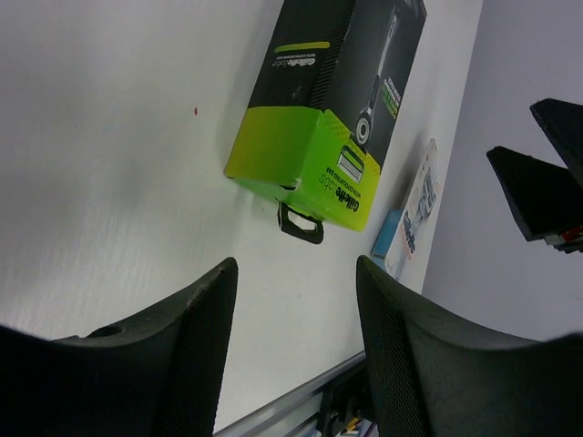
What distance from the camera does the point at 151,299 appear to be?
185mm

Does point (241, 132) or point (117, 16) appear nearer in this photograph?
point (117, 16)

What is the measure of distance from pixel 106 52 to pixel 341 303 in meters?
0.307

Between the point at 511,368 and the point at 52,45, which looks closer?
the point at 511,368

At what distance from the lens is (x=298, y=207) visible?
0.695ft

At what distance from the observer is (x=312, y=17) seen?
0.205 m

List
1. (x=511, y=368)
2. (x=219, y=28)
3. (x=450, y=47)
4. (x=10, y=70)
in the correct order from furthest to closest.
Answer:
(x=450, y=47), (x=219, y=28), (x=10, y=70), (x=511, y=368)

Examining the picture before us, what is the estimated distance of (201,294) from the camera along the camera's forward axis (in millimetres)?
101

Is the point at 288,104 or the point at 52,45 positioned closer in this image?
the point at 52,45

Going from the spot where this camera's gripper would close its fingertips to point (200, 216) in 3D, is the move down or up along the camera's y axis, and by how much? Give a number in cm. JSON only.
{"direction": "up", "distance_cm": 2.1}

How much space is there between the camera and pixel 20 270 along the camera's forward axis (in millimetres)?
135

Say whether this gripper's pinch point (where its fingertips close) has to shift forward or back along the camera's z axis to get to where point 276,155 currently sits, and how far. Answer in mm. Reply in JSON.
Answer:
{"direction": "forward", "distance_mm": 43}

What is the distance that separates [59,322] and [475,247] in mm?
676

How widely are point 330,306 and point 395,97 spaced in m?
0.205

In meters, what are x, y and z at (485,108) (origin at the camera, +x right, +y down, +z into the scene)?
(0.359, -0.212, 0.674)

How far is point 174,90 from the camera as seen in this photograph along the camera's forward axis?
0.173 metres

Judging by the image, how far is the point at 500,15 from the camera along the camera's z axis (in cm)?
67.1

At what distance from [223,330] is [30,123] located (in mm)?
103

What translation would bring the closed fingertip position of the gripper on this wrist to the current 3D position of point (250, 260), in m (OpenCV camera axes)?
(-0.030, 0.009, 0.095)

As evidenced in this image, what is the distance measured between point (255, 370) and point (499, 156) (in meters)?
0.270

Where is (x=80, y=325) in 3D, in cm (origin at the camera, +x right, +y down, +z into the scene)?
(-9.6, 4.7, 15.7)

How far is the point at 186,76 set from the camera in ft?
0.582

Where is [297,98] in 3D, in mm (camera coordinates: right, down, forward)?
(0, -66, 193)

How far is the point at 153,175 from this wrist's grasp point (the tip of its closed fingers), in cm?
8.3

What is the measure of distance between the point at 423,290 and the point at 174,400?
0.705 meters

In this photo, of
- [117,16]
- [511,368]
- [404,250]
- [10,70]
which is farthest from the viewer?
[404,250]

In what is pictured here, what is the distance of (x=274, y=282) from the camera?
272 millimetres
